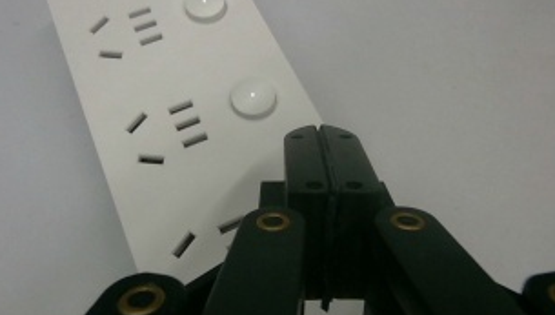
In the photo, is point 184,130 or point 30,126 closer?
point 184,130

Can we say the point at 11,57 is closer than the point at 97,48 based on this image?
No

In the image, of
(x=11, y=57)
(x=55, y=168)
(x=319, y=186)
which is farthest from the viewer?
(x=11, y=57)

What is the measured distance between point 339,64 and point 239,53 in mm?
54

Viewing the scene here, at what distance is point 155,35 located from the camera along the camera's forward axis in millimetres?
140

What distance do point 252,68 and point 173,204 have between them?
0.053 metres

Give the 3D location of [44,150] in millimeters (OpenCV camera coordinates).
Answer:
(-90, -3, 155)

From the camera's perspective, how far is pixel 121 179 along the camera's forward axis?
0.388ft

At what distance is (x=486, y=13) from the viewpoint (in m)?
0.187

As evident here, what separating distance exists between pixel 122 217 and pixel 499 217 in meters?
0.132

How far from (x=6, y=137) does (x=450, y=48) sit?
19.0 cm

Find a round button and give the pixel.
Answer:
(255, 99)

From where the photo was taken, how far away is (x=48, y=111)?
16.3 centimetres

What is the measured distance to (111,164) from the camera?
120 millimetres

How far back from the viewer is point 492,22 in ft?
0.606

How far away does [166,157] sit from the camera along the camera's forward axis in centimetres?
12.1

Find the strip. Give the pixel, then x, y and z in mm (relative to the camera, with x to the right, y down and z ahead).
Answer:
[130,79], at (-48, -26, 133)

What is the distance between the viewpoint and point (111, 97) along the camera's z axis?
0.130m

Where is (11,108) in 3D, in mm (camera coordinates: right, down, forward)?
(-107, -20, 163)
